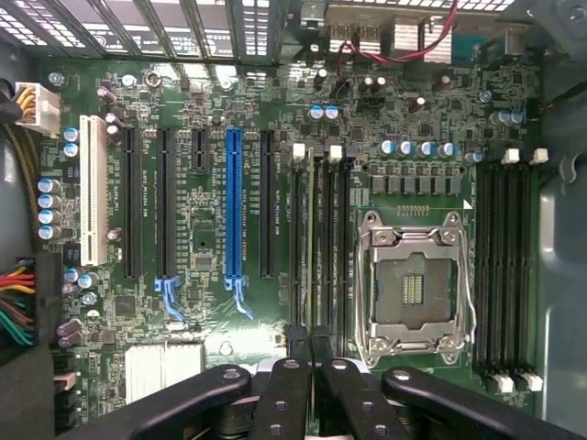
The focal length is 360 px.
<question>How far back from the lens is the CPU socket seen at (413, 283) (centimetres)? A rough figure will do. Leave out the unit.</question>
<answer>24</answer>
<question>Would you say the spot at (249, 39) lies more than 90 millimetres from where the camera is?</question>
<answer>yes</answer>
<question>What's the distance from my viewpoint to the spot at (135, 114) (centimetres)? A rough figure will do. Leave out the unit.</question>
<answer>22</answer>
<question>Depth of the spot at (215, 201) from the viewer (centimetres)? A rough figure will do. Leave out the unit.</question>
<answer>23</answer>
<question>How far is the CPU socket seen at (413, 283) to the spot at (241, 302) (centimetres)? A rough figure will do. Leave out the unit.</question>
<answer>11</answer>
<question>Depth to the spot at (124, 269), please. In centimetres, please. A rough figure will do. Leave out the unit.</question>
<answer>22</answer>
